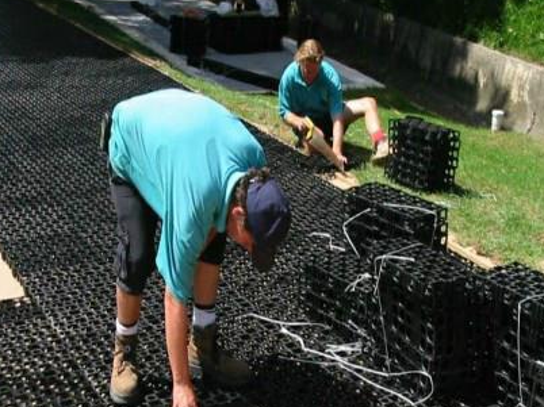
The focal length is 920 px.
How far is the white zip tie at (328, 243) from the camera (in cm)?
571.9
